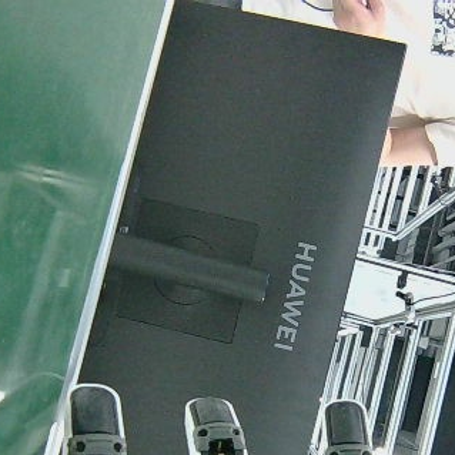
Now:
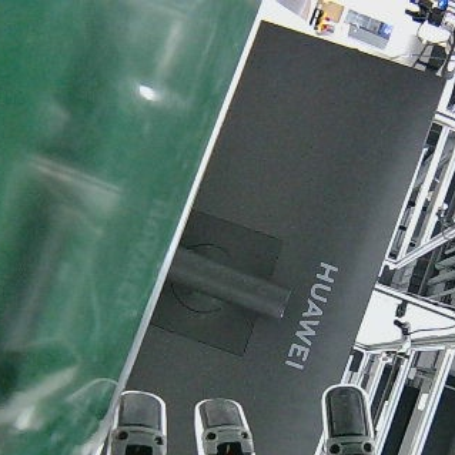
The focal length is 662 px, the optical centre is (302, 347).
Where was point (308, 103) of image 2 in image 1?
[270, 83]
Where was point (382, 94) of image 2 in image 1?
[343, 67]
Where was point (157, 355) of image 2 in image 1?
[146, 351]
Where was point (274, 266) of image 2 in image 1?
[252, 250]
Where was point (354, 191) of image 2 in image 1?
[324, 168]
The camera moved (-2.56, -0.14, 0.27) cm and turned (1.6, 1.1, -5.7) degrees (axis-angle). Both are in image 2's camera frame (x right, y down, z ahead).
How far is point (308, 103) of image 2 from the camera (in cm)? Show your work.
Match in image 1: (270, 83)
Lens distortion: small
With the camera's turn undone = (270, 83) rotated by (-1.6, -1.1, 5.7) degrees = (283, 102)
Disparity in x = 283 - 308 = -25 px
Pixels from centre = 283 - 302 = -19 px
Depth = (focal length * move right - pixels from centre * move ahead) / disparity = (662 * (-2.56) - (-19) * 0.27) / (-25) = (-1694.72 - (-5.13)) / (-25) = -1689.59 / (-25) = 67.6 cm
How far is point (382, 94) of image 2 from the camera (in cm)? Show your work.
Match in image 1: (343, 67)
Lens distortion: small
With the camera's turn undone = (343, 67) rotated by (-1.6, -1.1, 5.7) degrees = (356, 94)
Disparity in x = 356 - 382 = -26 px
Pixels from centre = 356 - 302 = 54 px
Depth = (focal length * move right - pixels from centre * move ahead) / disparity = (662 * (-2.56) - 54 * 0.27) / (-26) = (-1694.72 - 14.58) / (-26) = -1709.3 / (-26) = 65.7 cm
